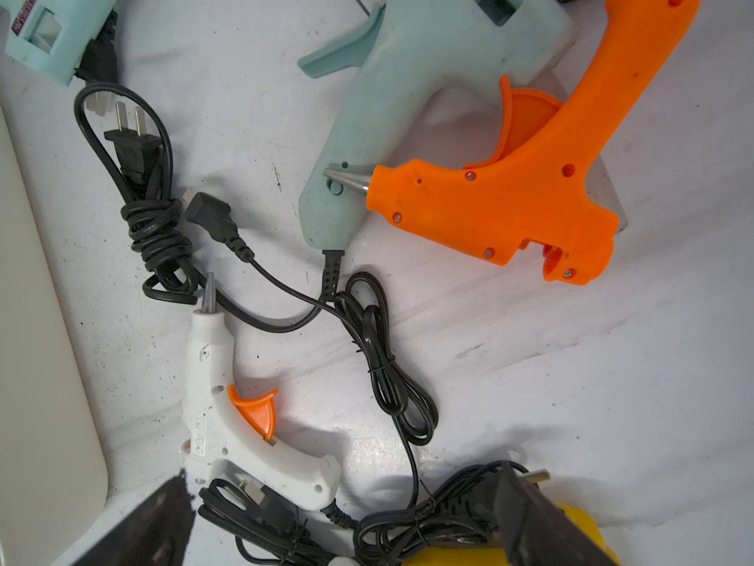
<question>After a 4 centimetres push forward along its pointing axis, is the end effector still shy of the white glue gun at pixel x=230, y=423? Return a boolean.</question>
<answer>true</answer>
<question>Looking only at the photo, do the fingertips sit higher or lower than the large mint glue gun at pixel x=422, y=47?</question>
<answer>lower</answer>
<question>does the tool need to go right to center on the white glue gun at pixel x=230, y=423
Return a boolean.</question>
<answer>false</answer>
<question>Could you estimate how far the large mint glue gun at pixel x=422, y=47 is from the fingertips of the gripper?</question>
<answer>16.7 centimetres</answer>
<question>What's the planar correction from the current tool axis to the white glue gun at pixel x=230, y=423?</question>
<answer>7.3 centimetres left, 6.7 centimetres down</answer>
